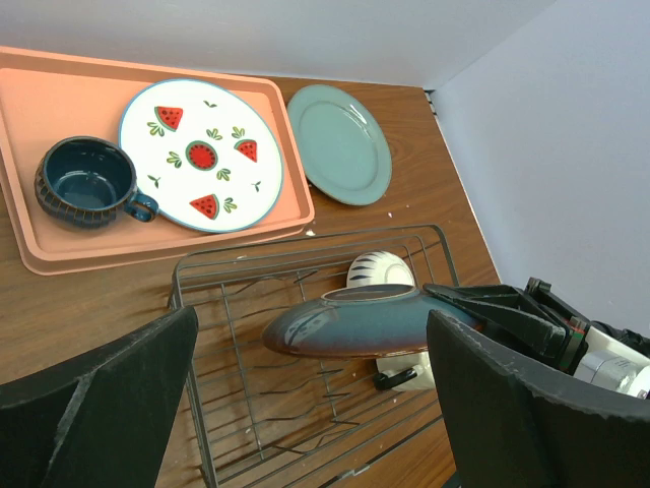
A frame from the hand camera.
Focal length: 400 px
(1) Measuring the dark blue cup's sideways offset from the gripper along the camera's right-to-left axis, is it negative or positive?
Solution: positive
(2) Looking through the wrist camera, on which side of the gripper would you find the dark blue cup: right or left?
Solution: left
